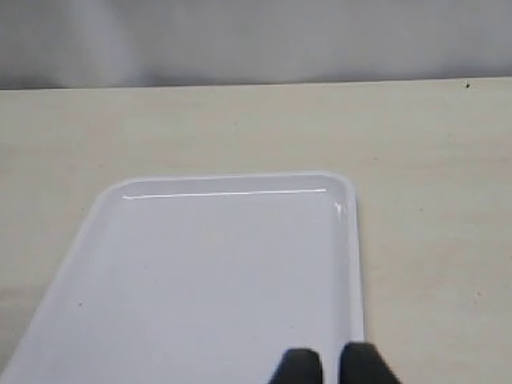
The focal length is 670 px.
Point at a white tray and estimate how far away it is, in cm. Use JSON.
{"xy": [190, 279], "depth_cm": 43.5}
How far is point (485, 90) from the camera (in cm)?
66.1
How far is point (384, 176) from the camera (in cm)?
53.3
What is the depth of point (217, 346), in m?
0.385
